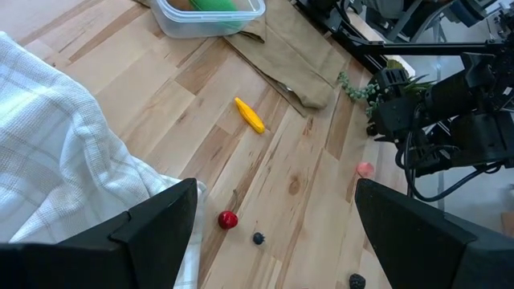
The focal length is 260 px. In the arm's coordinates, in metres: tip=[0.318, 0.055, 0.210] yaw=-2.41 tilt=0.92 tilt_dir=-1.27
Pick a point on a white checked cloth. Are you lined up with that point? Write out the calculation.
White checked cloth: at (74, 179)
Spot straight below the gripper: (170, 243)
Gap right in the picture ≈ -0.100 m
Gap up in the picture ≈ 0.044 m
Picture right, in the arm's axes = (cos(yaw), sin(yaw)) = (cos(-2.41), sin(-2.41)) = (-0.744, -0.668)
Picture up, in the arm's axes = (-sin(yaw), cos(yaw)) = (0.668, -0.744)
Move = gap right · picture right + gap up · picture up = -0.100 · (-0.744, -0.668) + 0.044 · (0.668, -0.744) = (0.104, 0.034) m
Target = tip + move = (0.318, 0.055) + (0.104, 0.034) = (0.422, 0.089) m
Length of the move = √(0.104² + 0.034²) = 0.109 m
Lined up (within 0.02 m)? 0.109 ≥ 0.02, so no
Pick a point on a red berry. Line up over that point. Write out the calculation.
Red berry: at (227, 217)
Spot straight below the gripper: (170, 243)
Gap right in the picture ≈ 0.059 m
Gap up in the picture ≈ 0.030 m
Picture right, in the arm's axes = (cos(yaw), sin(yaw)) = (cos(-2.41), sin(-2.41)) = (-0.744, -0.668)
Picture up, in the arm's axes = (-sin(yaw), cos(yaw)) = (0.668, -0.744)
Move = gap right · picture right + gap up · picture up = 0.059 · (-0.744, -0.668) + 0.030 · (0.668, -0.744) = (-0.024, -0.062) m
Target = tip + move = (0.318, 0.055) + (-0.024, -0.062) = (0.294, -0.007) m
Length of the move = √((-0.024)² + (-0.062)²) = 0.066 m
Lined up to begin with (within 0.02 m)? 0.066 ≥ 0.02, so no
